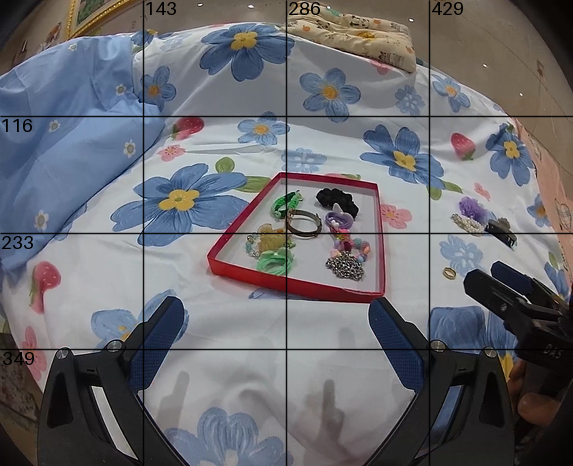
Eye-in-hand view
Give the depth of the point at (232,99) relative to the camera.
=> Maybe 21.8 in.
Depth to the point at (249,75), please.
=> Roughly 19.9 in.
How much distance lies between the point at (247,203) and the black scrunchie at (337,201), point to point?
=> Looks like 6.4 in.
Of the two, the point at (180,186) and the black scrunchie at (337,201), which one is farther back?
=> The point at (180,186) is more distant.
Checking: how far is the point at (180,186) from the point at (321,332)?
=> Somewhere around 16.2 in.
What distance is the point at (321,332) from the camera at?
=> Depth: 6.7 in.
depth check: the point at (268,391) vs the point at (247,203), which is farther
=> Probably the point at (247,203).
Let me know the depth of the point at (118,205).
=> About 15.0 in from the camera.
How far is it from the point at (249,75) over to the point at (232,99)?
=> About 3.6 in.
